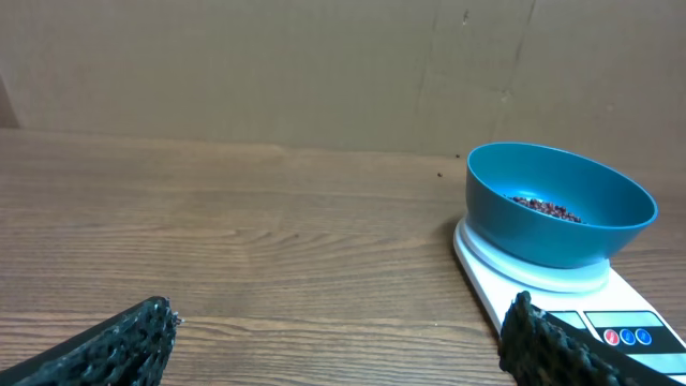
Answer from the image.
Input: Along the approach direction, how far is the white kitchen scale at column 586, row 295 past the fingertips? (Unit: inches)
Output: 6.9 inches
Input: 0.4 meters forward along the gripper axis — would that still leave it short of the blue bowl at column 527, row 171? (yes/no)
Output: no
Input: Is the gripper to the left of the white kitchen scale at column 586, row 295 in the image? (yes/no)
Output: yes
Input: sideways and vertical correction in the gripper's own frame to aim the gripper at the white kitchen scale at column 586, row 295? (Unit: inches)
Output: 8.8 inches right, 6.0 inches down
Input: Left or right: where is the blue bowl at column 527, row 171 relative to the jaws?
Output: right
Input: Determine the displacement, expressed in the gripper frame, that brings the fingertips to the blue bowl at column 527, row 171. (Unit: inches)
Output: 8.7 inches right, 3.4 inches down, 12.5 inches forward
